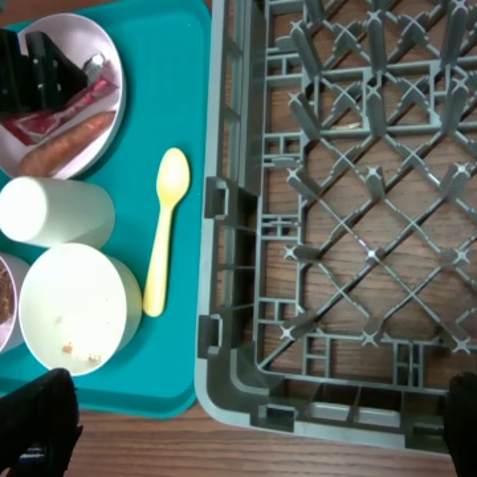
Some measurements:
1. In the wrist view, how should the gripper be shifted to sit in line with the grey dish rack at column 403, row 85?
right: 4.5 in and up: 1.5 in
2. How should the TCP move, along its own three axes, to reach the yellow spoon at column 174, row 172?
left: 3.3 in, down: 1.7 in and forward: 12.8 in
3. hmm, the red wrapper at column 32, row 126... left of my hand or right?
left
